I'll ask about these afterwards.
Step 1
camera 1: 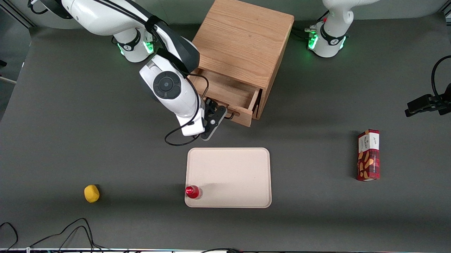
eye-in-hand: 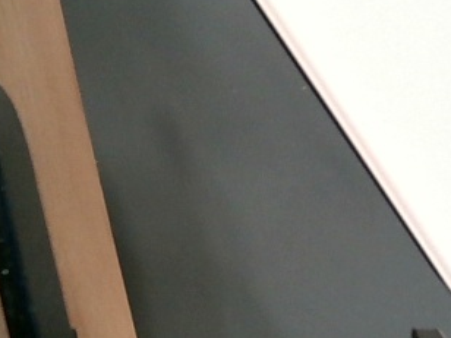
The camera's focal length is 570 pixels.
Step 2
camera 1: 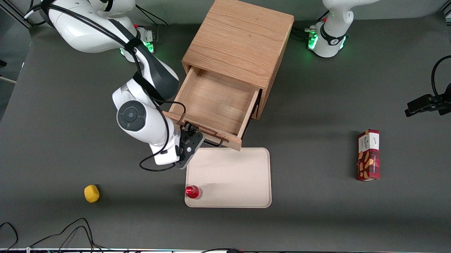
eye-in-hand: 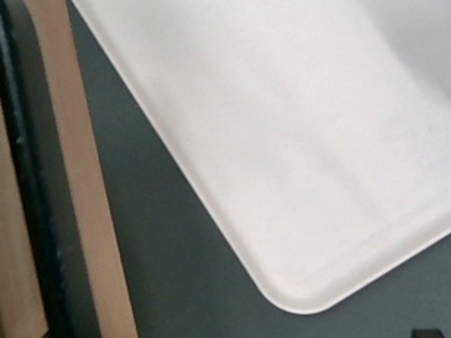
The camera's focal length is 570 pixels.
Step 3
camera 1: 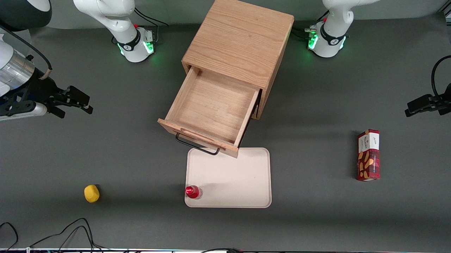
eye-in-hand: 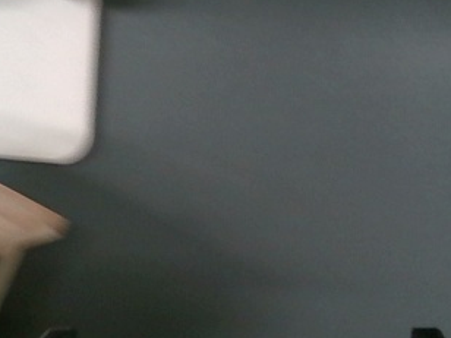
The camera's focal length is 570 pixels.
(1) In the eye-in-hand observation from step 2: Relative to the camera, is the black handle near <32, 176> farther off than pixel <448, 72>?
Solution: no
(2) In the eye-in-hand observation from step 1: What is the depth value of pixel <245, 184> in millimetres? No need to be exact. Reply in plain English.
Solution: 388 mm or so.
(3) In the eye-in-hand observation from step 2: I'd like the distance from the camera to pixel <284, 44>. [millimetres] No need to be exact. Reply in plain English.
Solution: 383 mm, roughly.
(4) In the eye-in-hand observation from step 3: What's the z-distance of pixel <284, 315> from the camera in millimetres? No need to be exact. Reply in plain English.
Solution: Roughly 612 mm.
